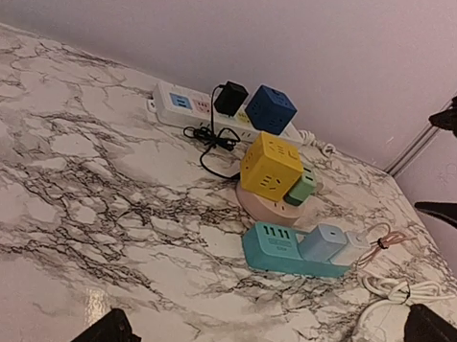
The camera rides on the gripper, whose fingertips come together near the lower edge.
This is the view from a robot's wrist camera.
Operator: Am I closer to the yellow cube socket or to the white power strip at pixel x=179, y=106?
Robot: yellow cube socket
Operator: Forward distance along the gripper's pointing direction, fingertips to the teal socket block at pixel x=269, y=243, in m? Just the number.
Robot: 0.228
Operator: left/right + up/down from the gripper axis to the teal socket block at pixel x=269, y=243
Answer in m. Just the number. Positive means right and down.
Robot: (+0.003, +0.149)
